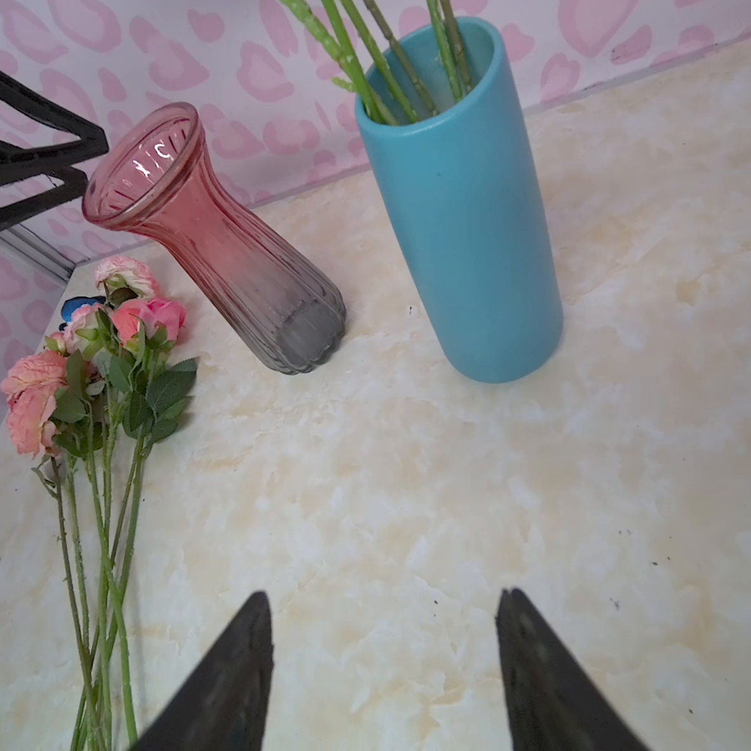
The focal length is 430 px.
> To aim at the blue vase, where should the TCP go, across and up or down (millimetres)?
Right 36 mm and up 75 mm.
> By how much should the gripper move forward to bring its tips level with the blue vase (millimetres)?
Roughly 145 mm.
